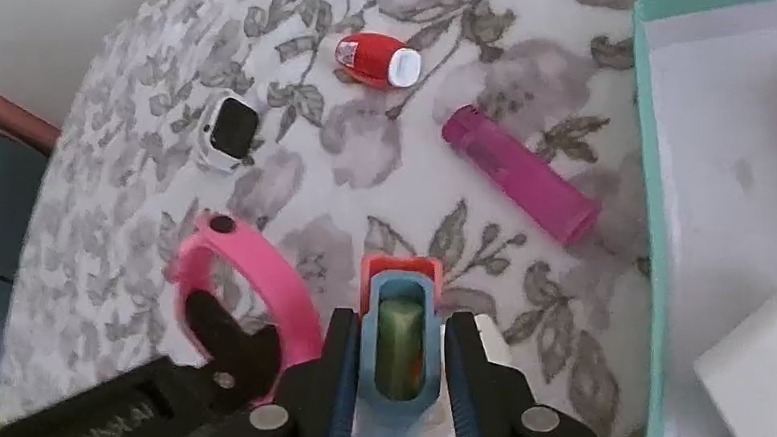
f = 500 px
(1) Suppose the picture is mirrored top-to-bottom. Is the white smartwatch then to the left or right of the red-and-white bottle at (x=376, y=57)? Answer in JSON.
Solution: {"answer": "left"}
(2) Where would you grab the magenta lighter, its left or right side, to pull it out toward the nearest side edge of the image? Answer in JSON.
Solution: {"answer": "right"}
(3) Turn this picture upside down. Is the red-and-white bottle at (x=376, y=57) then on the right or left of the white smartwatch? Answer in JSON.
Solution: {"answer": "left"}
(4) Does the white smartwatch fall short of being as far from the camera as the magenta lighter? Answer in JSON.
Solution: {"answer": "no"}
